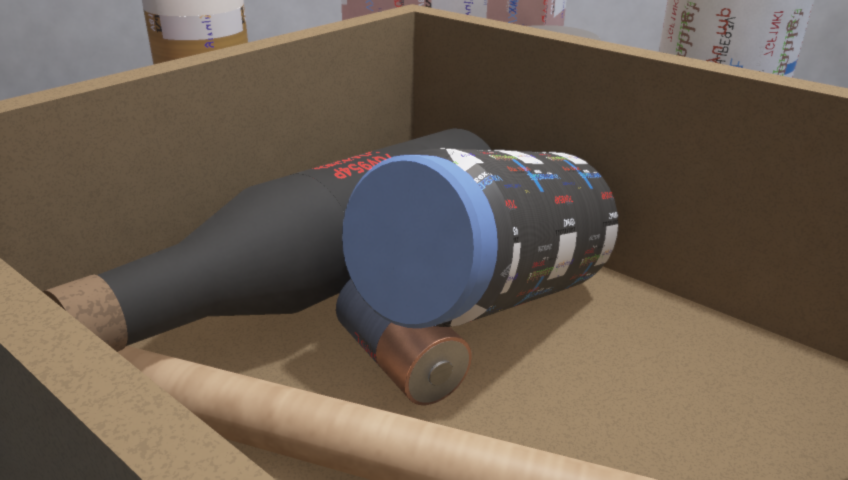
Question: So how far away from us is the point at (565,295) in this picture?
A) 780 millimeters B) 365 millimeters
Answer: B

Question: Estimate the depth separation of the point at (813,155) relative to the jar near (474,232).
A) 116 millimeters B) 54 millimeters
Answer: B

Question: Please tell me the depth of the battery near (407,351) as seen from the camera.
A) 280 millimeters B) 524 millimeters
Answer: A

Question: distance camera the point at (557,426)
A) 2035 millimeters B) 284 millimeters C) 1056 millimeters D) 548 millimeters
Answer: B

